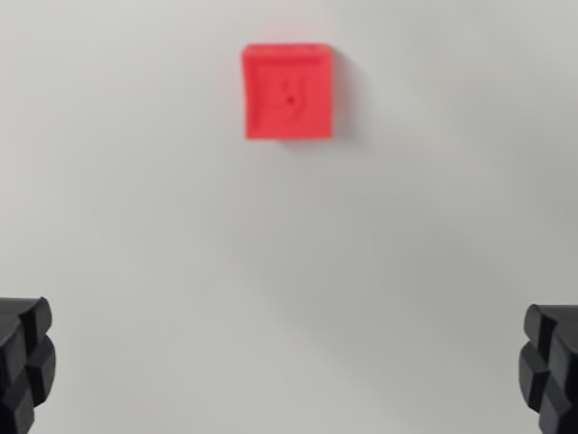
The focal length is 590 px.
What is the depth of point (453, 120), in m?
0.41
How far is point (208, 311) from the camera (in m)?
0.45
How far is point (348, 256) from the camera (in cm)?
44.2
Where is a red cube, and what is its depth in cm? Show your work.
Pixel: (286, 76)
Endpoints: (245, 92), (331, 92)
Size in the image = 331 - 245 = 86 px
Physical size: about 5.2 cm
Distance from the camera = focal length * physical size / size in the image = 590 * 5.2 / 86 = 35.7 cm
